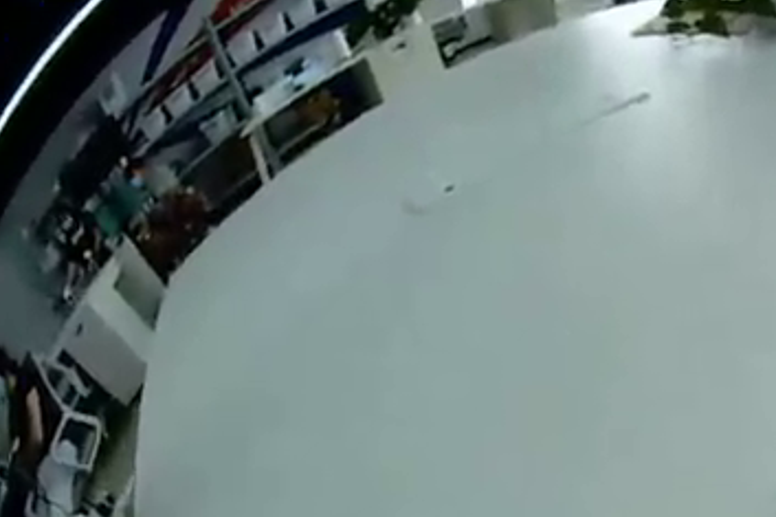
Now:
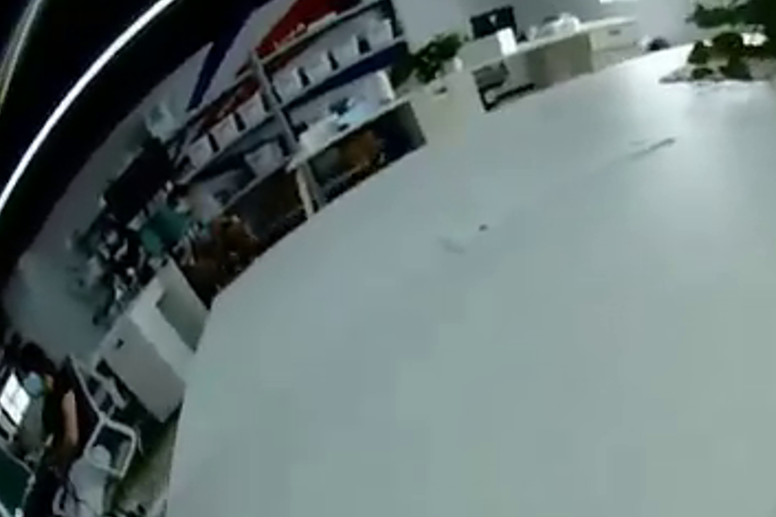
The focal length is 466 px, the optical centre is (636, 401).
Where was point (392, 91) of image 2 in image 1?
[349, 49]
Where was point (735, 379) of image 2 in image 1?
[728, 358]
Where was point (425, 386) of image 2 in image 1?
[396, 367]
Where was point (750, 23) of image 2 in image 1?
out of view
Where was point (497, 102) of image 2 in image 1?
[457, 56]
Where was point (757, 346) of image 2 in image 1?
[749, 322]
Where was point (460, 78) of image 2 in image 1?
[419, 32]
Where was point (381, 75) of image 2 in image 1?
[337, 34]
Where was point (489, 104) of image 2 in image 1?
[448, 58]
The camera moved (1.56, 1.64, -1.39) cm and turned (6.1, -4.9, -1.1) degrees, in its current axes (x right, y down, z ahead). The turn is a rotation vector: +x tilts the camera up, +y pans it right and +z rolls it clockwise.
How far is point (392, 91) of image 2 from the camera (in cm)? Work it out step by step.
Same point in image 1: (349, 49)
Lens distortion: too large to triangulate
Estimated depth ~ 224.8 cm
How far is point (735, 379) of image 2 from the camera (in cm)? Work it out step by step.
Same point in image 1: (728, 358)
Lens distortion: small
Without the rotation = (728, 358) rotated by (-6.1, 4.9, 1.1) degrees = (770, 410)
Disparity in x = 770 - 735 = 35 px
Pixels from centre = 770 - 636 = 134 px
Depth = (focal length * move right - pixels from centre * move ahead) / disparity = (466 * 1.56 - 134 * (-1.39)) / 35 = (726.96 - (-186.26)) / 35 = 913.22 / 35 = 26.1 cm
